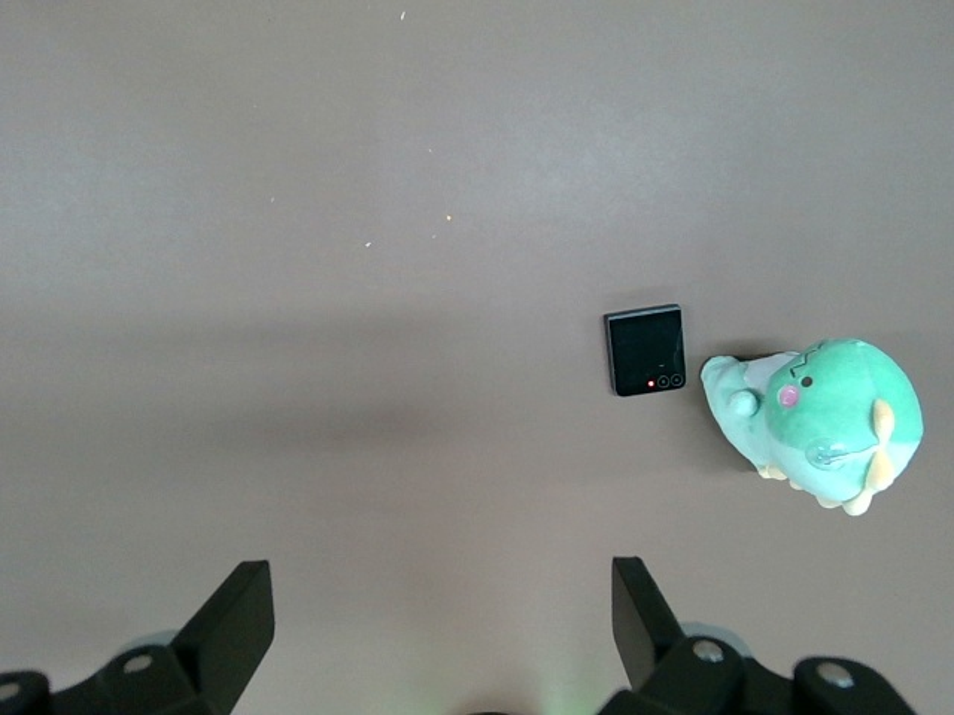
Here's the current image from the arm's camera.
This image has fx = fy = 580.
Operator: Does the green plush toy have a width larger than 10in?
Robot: No
